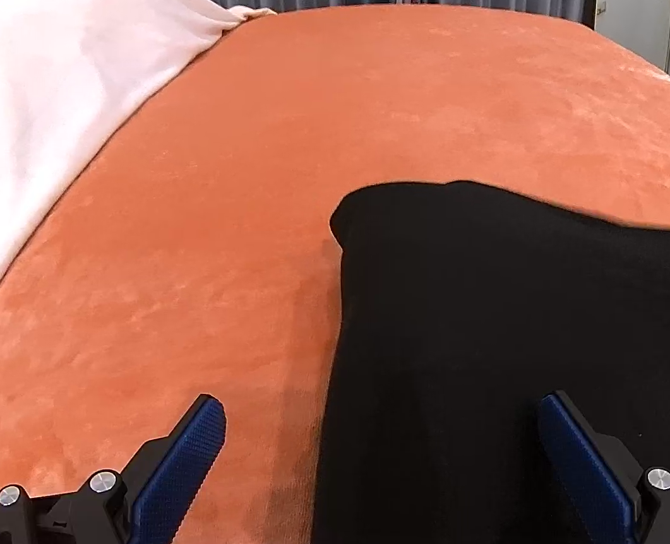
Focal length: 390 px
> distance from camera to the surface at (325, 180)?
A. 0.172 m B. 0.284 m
B.
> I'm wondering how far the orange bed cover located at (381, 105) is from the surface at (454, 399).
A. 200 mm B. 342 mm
B.
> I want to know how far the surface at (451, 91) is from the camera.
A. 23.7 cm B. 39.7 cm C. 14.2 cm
B.
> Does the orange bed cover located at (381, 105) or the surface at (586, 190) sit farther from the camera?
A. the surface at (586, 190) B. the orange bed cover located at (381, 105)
B.
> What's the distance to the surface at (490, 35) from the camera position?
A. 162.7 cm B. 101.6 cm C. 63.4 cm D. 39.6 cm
C.
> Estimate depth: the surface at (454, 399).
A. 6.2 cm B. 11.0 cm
B.
